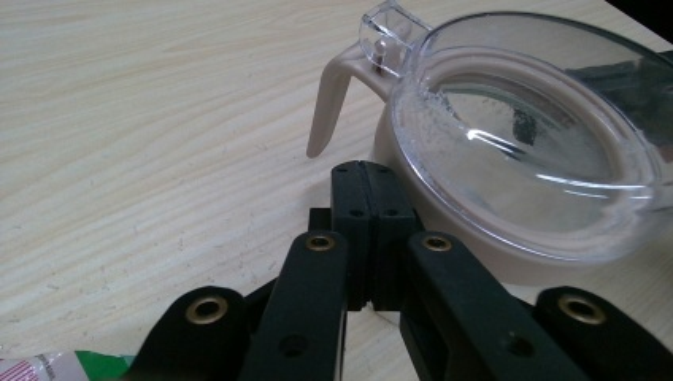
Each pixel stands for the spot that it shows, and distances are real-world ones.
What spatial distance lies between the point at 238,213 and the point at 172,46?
0.140 m

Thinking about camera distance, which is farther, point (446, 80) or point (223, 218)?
point (223, 218)

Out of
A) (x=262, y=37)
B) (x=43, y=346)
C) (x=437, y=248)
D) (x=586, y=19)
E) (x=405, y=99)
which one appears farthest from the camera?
(x=586, y=19)

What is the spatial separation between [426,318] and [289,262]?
0.031m

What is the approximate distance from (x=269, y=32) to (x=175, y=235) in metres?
0.170

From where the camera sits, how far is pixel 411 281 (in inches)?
2.96

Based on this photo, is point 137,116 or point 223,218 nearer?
point 223,218

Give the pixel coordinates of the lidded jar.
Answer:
[508,159]

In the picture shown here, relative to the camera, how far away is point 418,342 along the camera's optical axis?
0.239 feet

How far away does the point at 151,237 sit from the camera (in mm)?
163

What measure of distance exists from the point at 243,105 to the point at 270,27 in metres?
0.084

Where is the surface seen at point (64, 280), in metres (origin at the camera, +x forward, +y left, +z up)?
(0.148, 0.118, -0.039)

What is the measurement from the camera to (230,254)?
0.538 feet

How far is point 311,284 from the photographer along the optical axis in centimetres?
6.3

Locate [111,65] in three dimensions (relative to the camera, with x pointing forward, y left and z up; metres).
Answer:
(0.219, 0.143, 0.080)

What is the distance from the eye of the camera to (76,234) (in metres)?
0.160

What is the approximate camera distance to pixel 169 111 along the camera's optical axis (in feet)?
0.672

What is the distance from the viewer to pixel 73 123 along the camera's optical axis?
0.192 meters
